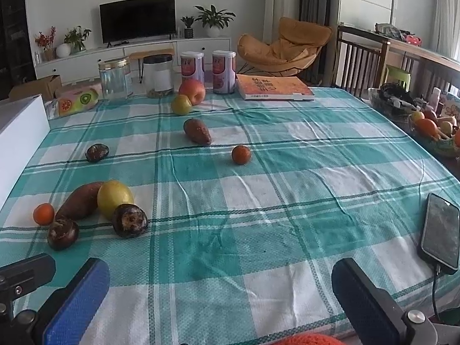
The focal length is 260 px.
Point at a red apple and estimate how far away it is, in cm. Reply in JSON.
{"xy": [192, 89], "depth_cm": 61.4}
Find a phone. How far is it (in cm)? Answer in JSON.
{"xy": [439, 245], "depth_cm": 26.6}
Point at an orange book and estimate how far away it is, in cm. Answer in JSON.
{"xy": [254, 87], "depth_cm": 69.3}
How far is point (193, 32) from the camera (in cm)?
264.3
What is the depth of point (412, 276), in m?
0.246
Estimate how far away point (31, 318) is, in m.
0.061
